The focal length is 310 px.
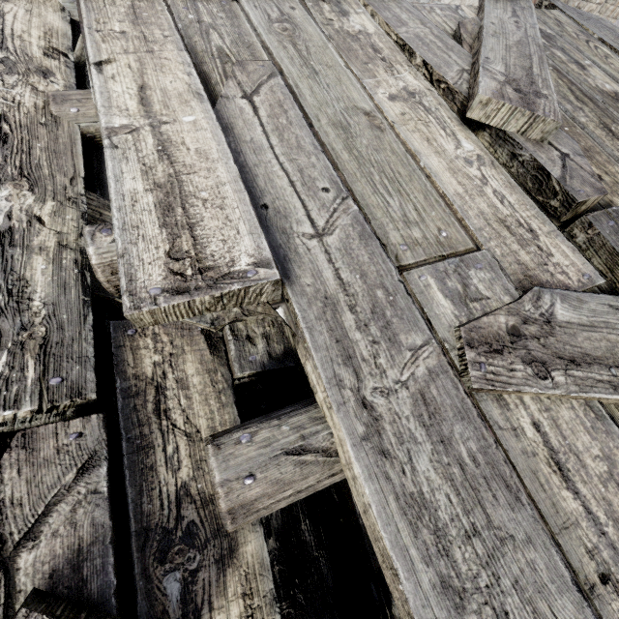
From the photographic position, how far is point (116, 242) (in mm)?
1188

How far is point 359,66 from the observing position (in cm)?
244

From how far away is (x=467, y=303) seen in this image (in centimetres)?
152

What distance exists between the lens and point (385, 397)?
4.00ft

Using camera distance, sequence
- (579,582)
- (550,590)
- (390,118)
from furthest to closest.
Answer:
(390,118) > (579,582) > (550,590)

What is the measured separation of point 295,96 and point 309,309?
1669 mm

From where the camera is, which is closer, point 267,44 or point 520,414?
point 520,414

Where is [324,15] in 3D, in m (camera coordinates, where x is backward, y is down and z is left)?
(-2.74, -2.60, -0.13)

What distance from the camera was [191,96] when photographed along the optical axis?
1747mm

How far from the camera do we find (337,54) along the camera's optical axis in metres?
2.49

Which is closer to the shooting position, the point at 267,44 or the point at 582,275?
the point at 582,275

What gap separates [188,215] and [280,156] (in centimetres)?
78

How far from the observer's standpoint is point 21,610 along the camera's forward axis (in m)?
0.90

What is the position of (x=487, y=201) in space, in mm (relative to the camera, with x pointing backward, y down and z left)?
(-1907, -665, -1100)

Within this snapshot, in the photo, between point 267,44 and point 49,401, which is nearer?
point 49,401

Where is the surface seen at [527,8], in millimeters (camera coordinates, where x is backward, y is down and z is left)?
(-3373, -3283, -2377)

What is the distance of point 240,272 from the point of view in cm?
120

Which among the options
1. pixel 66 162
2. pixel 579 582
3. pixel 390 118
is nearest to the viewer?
pixel 579 582

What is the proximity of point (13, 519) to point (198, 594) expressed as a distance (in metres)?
0.78

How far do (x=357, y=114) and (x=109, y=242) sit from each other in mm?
1792

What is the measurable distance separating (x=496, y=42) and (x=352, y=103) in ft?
5.05

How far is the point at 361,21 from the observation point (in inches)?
109

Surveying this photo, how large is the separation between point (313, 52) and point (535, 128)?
1720mm
